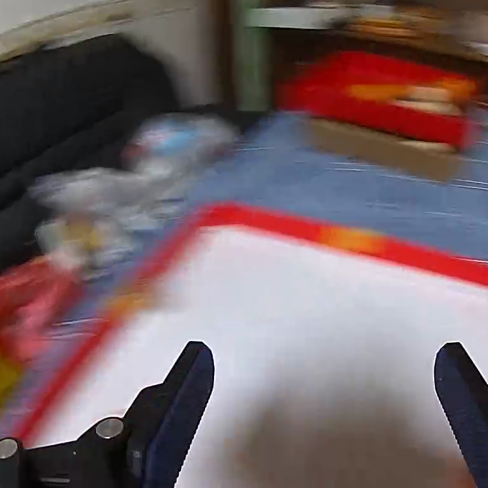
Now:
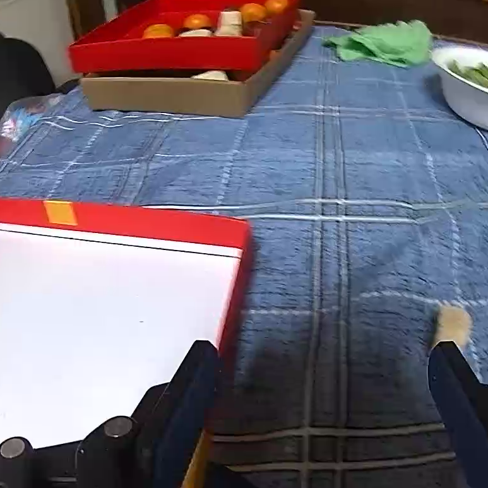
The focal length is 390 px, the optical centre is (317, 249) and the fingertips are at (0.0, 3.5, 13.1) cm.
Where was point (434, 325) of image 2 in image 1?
out of view
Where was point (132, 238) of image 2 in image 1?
[423, 272]
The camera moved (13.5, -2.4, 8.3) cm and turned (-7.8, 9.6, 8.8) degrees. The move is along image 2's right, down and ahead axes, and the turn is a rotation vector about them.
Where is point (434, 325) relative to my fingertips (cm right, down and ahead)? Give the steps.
Same point in image 1: out of view, so can't triangulate
Depth ~ 19.5 cm
Right of the camera ~ 6.1 cm
Down from the camera ~ 4.0 cm
Offset = (right, down, depth) - fingertips = (6.1, 4.0, 19.5) - (0.0, 3.5, 13.1) = (6.1, 0.5, 6.4) cm
Is that point where the fingertips would close? no
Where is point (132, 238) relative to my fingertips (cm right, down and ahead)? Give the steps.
Same point in image 1: (423, 272)
Lens distortion: too large to triangulate
Depth ~ 22.2 cm
Right of the camera ~ -11.5 cm
Down from the camera ~ -0.6 cm
Offset = (right, down, depth) - fingertips = (-11.5, -0.6, 22.2) - (0.0, 3.5, 13.1) = (-11.5, -4.1, 9.1) cm
Is that point where the fingertips would close? no
